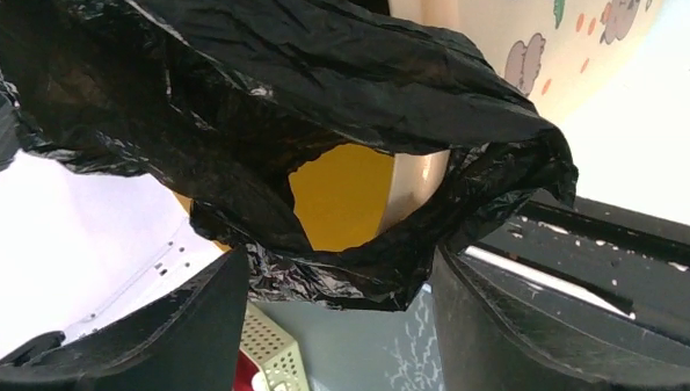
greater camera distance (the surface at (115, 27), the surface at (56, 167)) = the surface at (56, 167)
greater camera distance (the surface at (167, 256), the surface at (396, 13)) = the surface at (167, 256)
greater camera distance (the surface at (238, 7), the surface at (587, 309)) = the surface at (587, 309)
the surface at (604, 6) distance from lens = 20.6 centimetres
